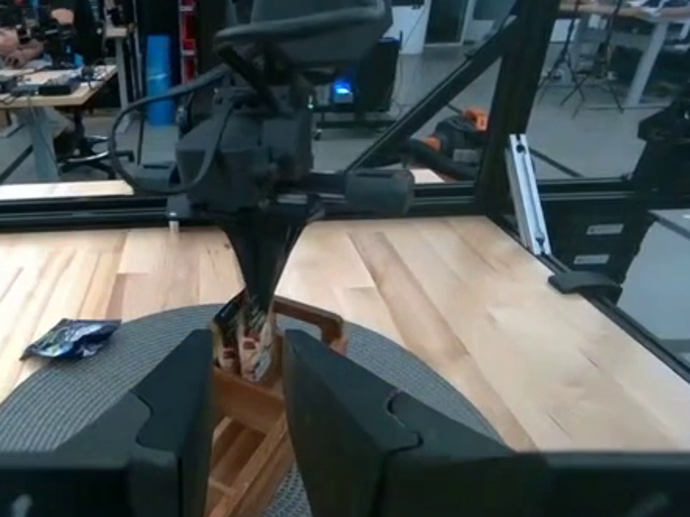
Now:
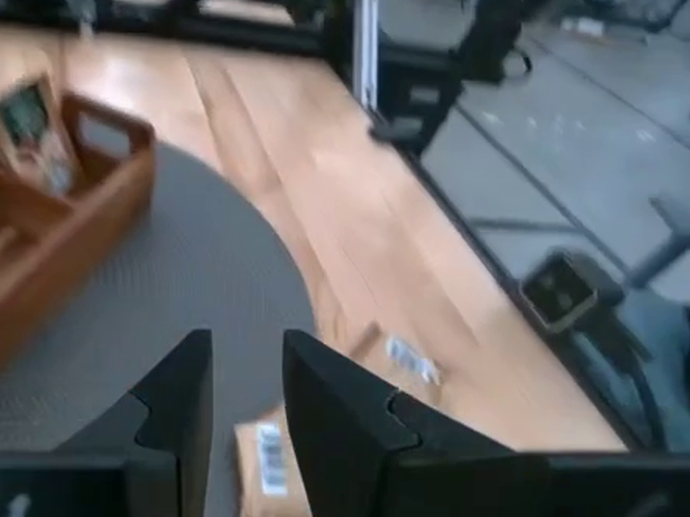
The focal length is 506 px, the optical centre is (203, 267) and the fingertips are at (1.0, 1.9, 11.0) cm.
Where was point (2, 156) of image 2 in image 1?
[219, 358]
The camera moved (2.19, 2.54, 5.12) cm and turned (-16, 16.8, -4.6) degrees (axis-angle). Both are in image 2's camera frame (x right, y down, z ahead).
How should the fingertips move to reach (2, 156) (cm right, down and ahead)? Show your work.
Same point in image 1: (219, 358)
Lens distortion: small
Without the rotation = (219, 358) rotated by (16, -16.8, 4.6) degrees = (65, 210)
Shift in x = 65 − 2 = 63 px
Pixels from centre = 65 − 203 = -138 px
Depth = (focal length × move right − pixels from centre × move ahead) ÷ shift = (506 × 2.19 − (-138) × 5.12) ÷ 63 = (1108.14 − (-706.56)) ÷ 63 = 1814.7 ÷ 63 = 28.8 cm
Right of the camera = (x − centre x) × depth ÷ focal length = (2 − 203) × 28.8 ÷ 506 = -11.4 cm
Down from the camera = (y − centre y) × depth ÷ focal length = (156 − 267) × 28.8 ÷ 506 = -6.3 cm
From the fingertips = (right, down, depth) − fingertips = (-11.4, -6.3, 28.8) − (1.0, 1.9, 11.0) = (-12.4, -8.2, 17.8) cm
Would the fingertips close on that exact spot? no
